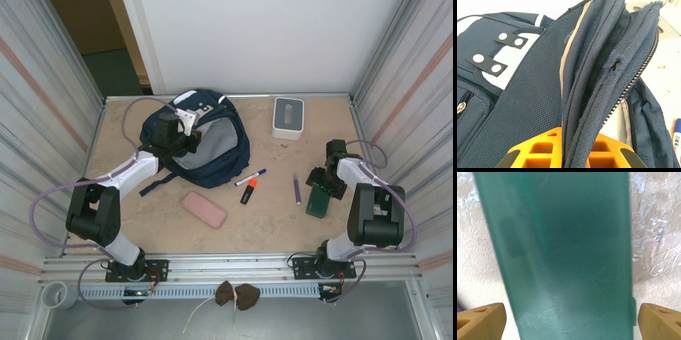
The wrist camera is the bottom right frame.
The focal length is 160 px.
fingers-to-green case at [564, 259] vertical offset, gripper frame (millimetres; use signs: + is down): -22
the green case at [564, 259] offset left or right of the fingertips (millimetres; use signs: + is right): -5
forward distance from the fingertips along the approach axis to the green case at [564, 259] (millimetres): 24
